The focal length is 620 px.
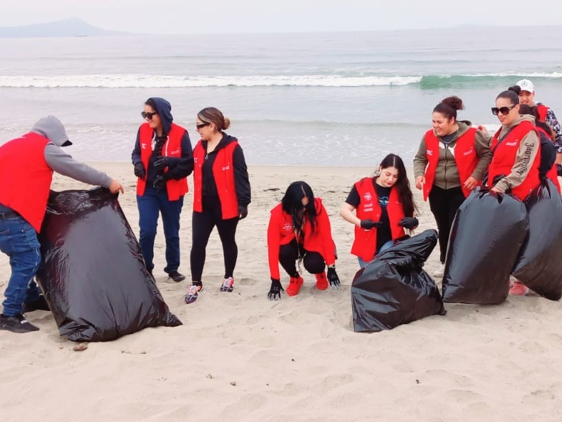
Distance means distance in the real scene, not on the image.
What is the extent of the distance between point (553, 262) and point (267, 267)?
250cm

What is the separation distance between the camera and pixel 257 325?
4160mm

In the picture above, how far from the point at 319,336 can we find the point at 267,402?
0.91 meters

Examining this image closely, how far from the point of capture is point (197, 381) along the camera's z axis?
10.9ft

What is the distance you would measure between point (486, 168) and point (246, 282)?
7.05 ft

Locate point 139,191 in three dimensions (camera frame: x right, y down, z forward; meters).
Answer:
(-1.11, -0.15, 4.88)

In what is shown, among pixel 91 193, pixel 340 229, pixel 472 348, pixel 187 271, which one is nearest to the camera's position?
pixel 472 348

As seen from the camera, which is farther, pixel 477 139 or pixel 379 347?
pixel 477 139

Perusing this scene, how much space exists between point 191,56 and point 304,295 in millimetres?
38690

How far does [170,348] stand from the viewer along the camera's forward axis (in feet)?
12.4

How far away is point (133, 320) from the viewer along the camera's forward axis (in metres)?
3.91

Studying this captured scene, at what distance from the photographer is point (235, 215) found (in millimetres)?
4640

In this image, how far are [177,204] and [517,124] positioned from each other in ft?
8.64

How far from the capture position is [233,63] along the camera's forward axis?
1369 inches

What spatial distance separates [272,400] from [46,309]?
7.14ft

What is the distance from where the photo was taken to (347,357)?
3549 mm

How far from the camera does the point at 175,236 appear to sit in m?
5.17

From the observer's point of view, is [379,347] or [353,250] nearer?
[379,347]

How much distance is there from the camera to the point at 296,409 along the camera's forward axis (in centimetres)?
301

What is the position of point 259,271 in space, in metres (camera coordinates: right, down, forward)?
(-0.19, 0.54, 5.54)

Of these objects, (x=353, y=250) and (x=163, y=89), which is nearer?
(x=353, y=250)

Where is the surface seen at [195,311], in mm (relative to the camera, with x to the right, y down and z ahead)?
(-618, 733, 4505)

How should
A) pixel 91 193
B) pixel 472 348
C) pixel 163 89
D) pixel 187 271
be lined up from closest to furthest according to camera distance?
pixel 472 348 < pixel 91 193 < pixel 187 271 < pixel 163 89
